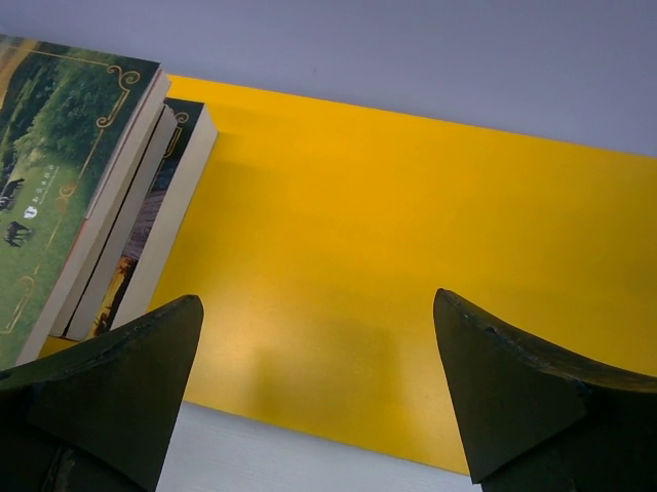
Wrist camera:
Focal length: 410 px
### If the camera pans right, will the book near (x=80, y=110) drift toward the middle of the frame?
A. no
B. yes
A

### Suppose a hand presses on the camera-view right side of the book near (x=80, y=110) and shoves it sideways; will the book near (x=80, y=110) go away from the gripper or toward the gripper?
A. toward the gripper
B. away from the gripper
B

